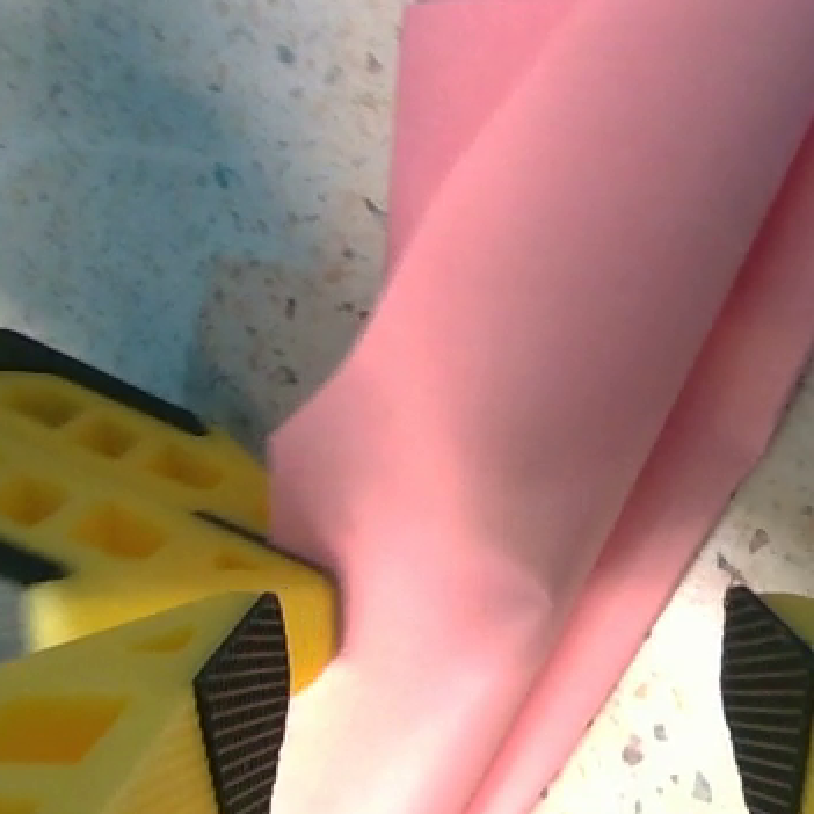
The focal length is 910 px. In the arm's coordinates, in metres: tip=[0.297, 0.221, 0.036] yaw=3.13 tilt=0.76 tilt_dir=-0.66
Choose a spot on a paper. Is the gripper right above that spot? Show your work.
Paper: pixel (631, 270)
Going straight down, the gripper lands at: (621, 577)
Gap right in the picture ≈ 0.007 m
Gap up in the picture ≈ 0.038 m
Picture right, in the arm's axes = (cos(yaw), sin(yaw)) = (cos(3.13), sin(3.13)) = (-1.000, 0.012)
Picture up, in the arm's axes = (-sin(yaw), cos(yaw)) = (-0.012, -1.000)
Move = gap right × picture right + gap up × picture up = 0.007 × (-1.000, 0.012) + 0.038 × (-0.012, -1.000) = (-0.007, -0.038) m
Target = tip + move = (0.297, 0.221) + (-0.007, -0.038) = (0.290, 0.183) m
Length of the move = √((-0.007)² + (-0.038)²) = 0.039 m
Lined up (within 0.02 m)? 0.039 ≥ 0.02, so no
